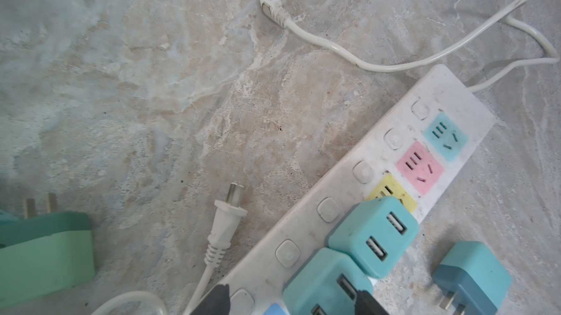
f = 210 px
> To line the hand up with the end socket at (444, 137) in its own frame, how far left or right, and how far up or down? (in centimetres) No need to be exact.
Shift 13 centimetres right and 3 centimetres up.
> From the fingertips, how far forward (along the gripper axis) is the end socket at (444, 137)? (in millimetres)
Estimated 117 millimetres.
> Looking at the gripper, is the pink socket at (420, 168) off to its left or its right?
From what I can see, right.
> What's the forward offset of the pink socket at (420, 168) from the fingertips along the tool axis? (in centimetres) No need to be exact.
Roughly 10 centimetres ahead of the tips.
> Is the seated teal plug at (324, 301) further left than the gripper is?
no
